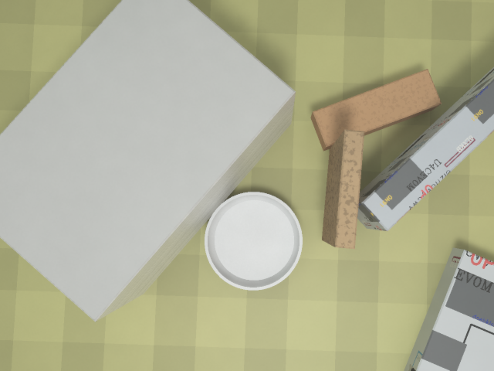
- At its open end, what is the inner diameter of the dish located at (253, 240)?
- 5.5 cm
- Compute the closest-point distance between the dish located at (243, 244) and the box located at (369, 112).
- 4.1 cm
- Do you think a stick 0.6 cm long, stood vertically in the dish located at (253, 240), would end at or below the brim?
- Yes
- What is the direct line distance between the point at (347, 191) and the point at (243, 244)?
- 9.5 cm
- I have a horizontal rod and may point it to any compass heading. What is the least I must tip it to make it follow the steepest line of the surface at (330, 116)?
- 0 deg
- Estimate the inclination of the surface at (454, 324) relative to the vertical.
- 90 deg
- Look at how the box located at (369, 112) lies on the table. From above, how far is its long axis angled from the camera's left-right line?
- 20 deg
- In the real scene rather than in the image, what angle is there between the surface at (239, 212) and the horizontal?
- 0 deg
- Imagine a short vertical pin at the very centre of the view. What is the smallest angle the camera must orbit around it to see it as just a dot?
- 5 deg
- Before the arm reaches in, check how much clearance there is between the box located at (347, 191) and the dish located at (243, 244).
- 1.3 cm
